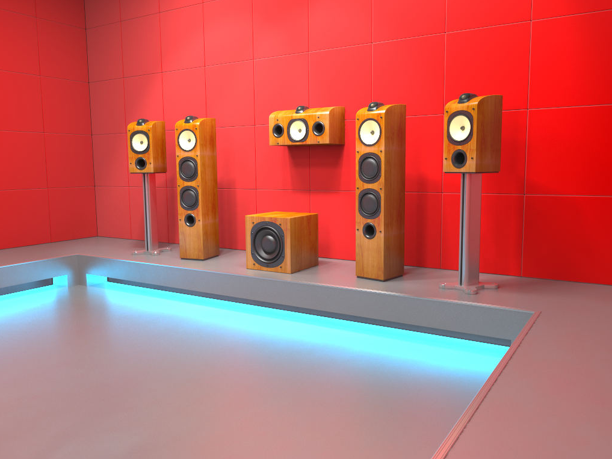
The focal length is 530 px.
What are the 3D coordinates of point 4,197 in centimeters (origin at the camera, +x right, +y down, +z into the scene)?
(-256, -28, 454)

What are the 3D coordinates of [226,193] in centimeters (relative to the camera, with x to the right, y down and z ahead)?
(-66, -30, 440)

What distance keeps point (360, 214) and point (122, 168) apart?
2808 mm

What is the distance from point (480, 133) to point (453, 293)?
85 centimetres

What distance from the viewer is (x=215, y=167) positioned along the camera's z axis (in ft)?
13.2

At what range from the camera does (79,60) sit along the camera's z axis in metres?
5.07

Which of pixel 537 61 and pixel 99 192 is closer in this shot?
pixel 537 61

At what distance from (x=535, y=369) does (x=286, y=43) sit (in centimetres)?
299

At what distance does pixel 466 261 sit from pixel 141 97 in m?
3.33

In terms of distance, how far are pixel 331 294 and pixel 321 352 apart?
0.45m

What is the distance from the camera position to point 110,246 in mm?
4667

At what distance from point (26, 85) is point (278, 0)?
2.38 metres

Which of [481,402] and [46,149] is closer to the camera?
[481,402]

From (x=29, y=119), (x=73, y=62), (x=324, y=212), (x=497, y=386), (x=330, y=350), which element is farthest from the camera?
(x=73, y=62)

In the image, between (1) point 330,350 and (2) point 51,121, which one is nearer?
(1) point 330,350

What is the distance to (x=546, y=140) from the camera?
10.1 feet

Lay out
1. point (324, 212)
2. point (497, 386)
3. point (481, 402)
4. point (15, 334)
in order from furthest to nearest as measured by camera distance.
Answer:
1. point (324, 212)
2. point (15, 334)
3. point (497, 386)
4. point (481, 402)

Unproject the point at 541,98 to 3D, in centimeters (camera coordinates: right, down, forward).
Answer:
(136, -75, 308)

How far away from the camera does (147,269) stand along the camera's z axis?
3.84 m

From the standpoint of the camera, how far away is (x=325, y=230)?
394 centimetres

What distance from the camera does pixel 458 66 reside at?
331cm

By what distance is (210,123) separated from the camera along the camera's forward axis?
154 inches

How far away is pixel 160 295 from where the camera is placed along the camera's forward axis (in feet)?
12.8
